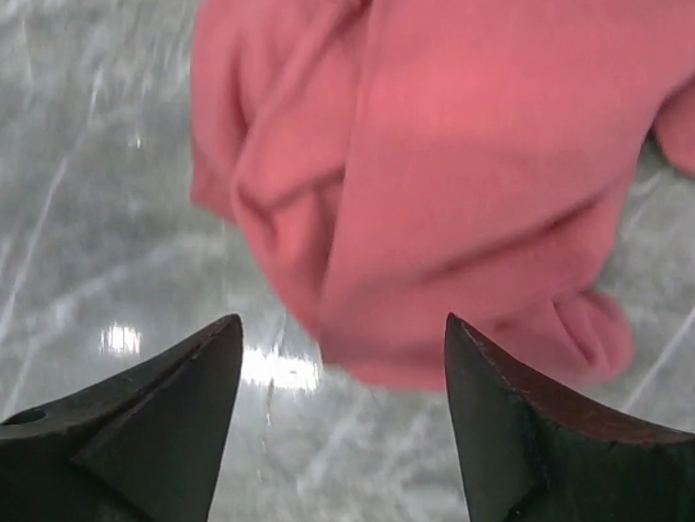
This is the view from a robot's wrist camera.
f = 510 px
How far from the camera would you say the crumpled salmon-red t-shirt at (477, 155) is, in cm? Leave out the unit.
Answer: 16.6
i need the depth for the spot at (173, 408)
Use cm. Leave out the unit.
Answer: 9.8
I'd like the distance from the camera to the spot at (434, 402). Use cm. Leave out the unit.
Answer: 23.8
